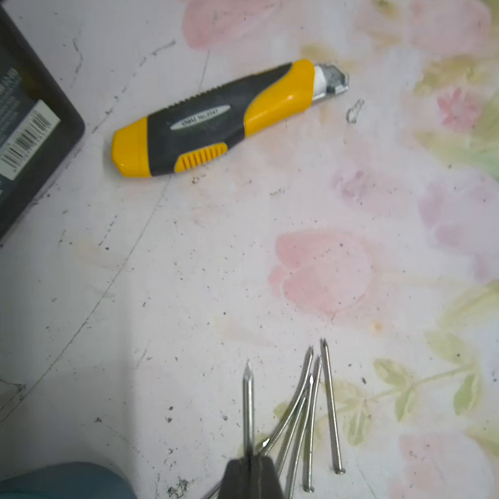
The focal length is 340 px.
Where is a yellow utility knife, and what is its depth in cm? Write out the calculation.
Location: (189, 133)
Opposite edges: (115, 163), (341, 71)
Apparent span = √((341 − 115)² + (163 − 71)²) = 244 px
Real span ≈ 15.6 cm
Distance = focal length × real span / apparent span = 340 × 15.6 / 244 = 21.7 cm
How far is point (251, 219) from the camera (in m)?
0.219
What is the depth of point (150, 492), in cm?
20.4
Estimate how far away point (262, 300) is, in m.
0.215
